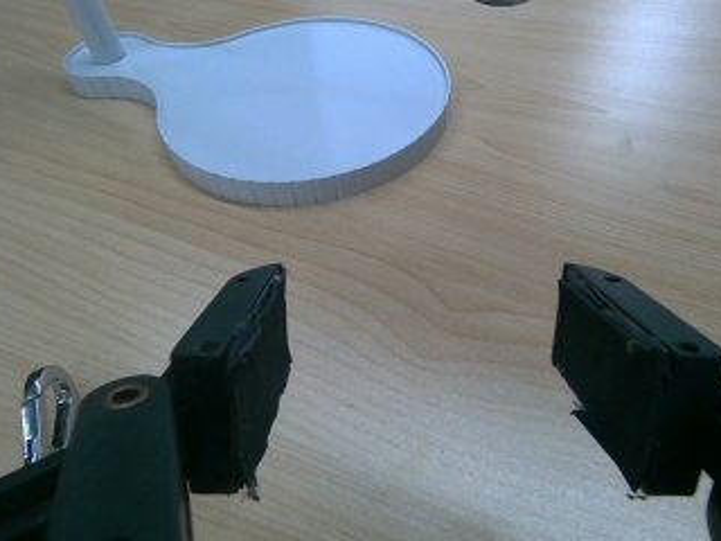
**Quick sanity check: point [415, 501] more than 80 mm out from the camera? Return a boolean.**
true

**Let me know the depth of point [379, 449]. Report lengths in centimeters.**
Roughly 16.8 cm.

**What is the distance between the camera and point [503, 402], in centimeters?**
It's 17.4 cm away.

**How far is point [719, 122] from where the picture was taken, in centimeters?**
About 26.0 cm.

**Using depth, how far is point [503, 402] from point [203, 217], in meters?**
0.164 m

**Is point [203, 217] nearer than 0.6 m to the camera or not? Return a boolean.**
true

